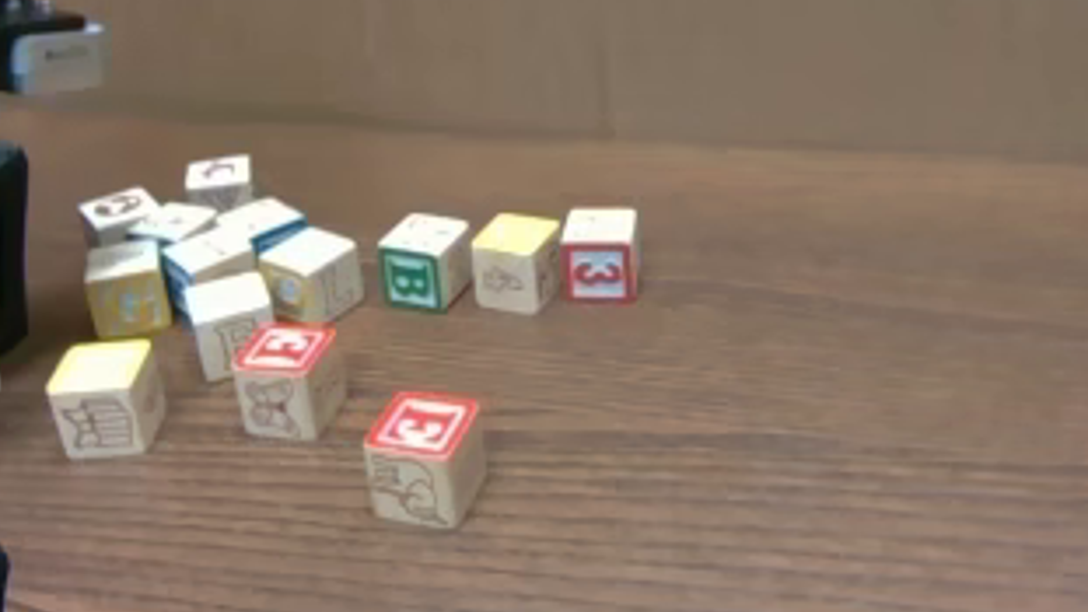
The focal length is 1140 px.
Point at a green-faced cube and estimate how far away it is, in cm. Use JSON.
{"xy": [425, 246], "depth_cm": 48.6}
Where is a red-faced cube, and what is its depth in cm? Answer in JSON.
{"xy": [603, 229], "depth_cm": 49.0}
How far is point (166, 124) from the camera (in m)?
0.72
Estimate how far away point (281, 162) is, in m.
0.65
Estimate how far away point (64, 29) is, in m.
0.44
